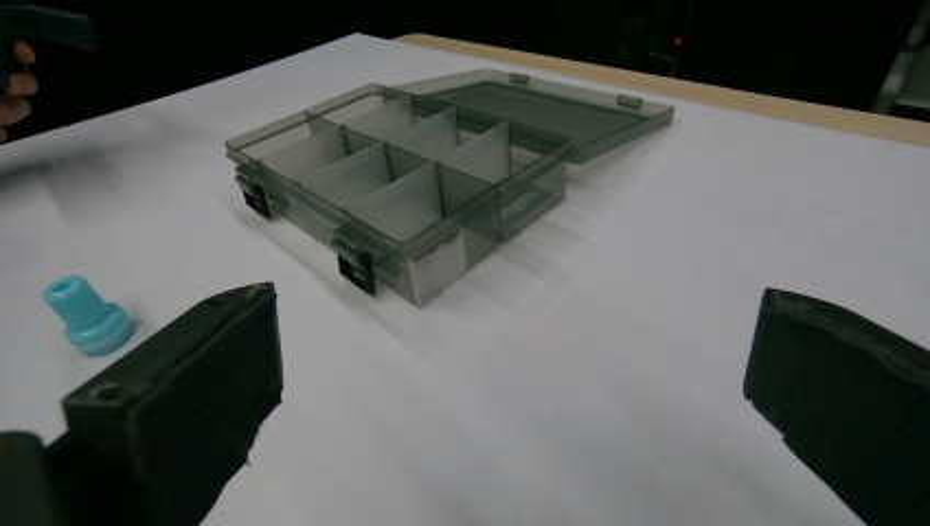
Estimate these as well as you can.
| estimated width of the blue cap | 0.02m |
| range to the box | 0.27m |
